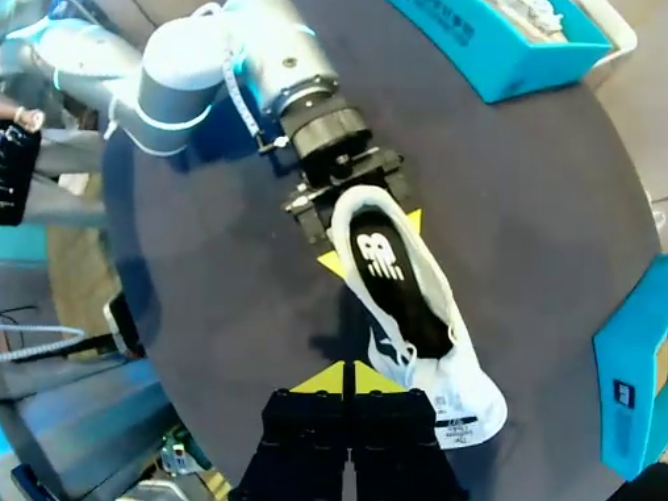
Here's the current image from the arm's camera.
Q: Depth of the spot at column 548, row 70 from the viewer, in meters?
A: 0.250m
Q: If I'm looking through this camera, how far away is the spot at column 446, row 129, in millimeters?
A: 333mm
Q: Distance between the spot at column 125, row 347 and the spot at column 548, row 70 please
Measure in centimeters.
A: 137.6cm
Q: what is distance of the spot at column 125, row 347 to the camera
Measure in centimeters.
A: 77.8cm
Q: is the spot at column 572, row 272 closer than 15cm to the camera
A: Nope
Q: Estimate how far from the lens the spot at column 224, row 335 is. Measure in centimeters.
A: 33.6cm
